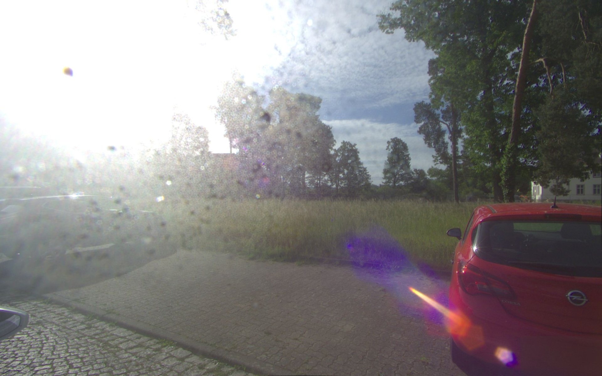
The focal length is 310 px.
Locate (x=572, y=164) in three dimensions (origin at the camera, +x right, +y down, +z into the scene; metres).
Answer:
(14.90, -1.55, 16.91)

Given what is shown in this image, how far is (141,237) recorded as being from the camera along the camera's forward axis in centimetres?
936

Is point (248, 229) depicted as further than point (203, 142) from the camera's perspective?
No

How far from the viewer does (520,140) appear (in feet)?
72.6

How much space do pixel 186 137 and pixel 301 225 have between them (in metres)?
72.0

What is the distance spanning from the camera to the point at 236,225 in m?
10.6

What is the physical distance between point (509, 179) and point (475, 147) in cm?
551

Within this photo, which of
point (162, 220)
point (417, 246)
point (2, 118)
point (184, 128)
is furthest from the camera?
point (184, 128)

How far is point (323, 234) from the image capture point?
8.31 m

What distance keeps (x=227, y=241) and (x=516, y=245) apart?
7869 mm

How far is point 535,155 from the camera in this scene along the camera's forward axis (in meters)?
22.0

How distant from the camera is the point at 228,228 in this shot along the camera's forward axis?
396 inches

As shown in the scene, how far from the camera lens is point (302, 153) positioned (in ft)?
190

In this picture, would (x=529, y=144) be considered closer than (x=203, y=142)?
Yes

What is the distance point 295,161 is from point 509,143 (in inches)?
1837

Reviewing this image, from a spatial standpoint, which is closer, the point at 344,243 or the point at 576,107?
the point at 344,243

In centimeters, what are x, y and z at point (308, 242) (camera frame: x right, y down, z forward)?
(18, 126, 820)

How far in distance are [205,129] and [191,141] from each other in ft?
14.8

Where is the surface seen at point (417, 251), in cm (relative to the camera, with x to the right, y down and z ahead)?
(267, 128, 709)

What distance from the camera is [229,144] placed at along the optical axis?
5321 cm

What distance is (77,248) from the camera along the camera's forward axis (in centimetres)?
928

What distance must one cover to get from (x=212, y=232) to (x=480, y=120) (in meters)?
22.5

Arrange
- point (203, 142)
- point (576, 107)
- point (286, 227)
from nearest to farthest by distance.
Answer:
point (286, 227), point (576, 107), point (203, 142)
